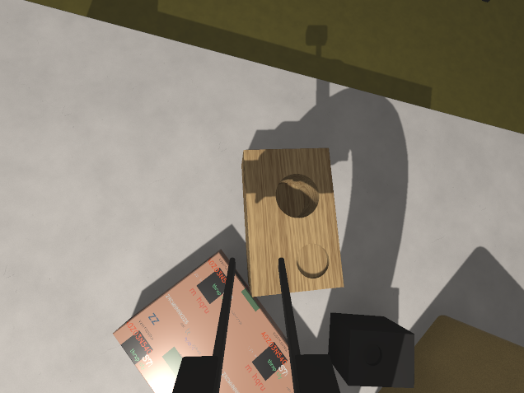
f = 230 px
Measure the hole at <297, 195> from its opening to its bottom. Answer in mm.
roughly 49 mm

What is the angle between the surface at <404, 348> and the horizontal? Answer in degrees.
roughly 0 degrees

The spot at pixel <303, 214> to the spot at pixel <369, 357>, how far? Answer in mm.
roughly 158 mm

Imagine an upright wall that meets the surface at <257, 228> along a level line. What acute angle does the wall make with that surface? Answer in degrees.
roughly 90 degrees

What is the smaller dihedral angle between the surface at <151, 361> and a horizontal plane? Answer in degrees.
roughly 0 degrees

